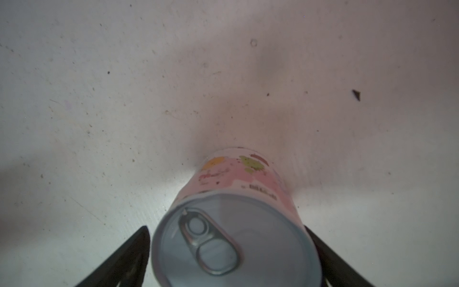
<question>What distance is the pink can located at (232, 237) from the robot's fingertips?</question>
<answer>around 3.0 cm</answer>
